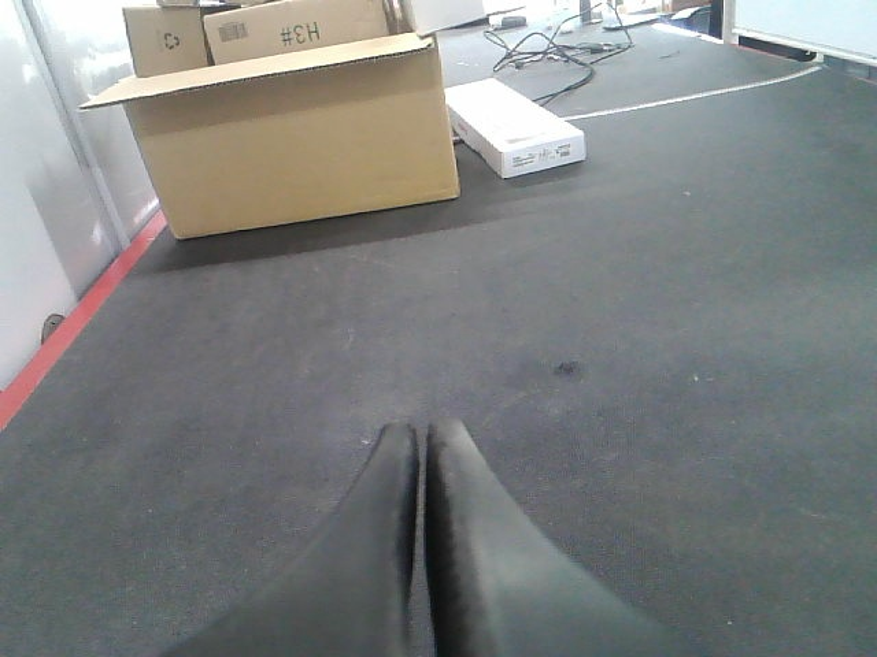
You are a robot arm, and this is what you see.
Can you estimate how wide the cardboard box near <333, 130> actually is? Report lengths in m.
Roughly 0.242 meters
